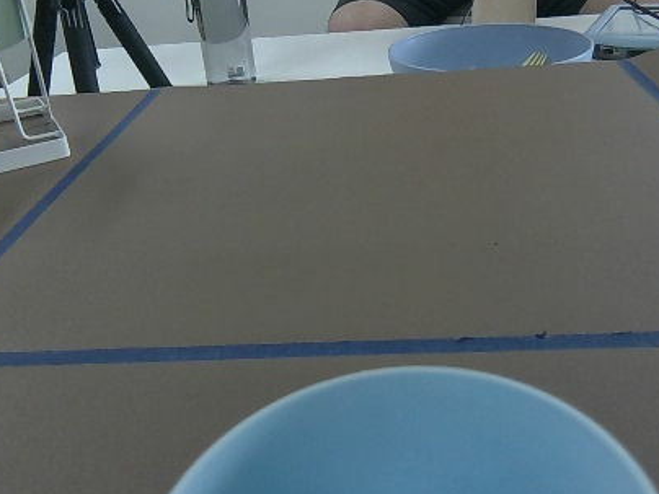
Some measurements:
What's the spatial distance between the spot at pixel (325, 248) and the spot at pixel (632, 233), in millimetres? 149 millimeters
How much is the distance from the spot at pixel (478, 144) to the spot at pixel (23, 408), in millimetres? 318 millimeters
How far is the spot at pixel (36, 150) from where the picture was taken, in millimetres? 524 millimeters
